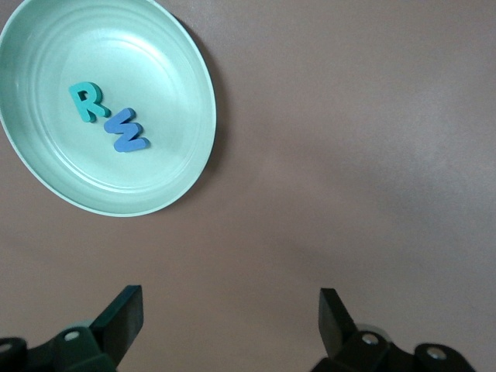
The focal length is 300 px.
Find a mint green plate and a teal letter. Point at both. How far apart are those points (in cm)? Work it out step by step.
Mint green plate: pixel (126, 46), depth: about 26.2 cm
Teal letter: pixel (87, 93), depth: about 27.5 cm
Difference across the image: about 5.6 cm
Depth difference = 27.5 - 26.2 = 1.3 cm
Distance = sqrt(difference across the image^2 + depth difference^2) = sqrt(5.6^2 + 1.3^2) = 5.7 cm
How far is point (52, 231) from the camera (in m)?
0.336
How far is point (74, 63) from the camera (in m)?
0.270
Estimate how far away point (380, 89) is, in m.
0.261
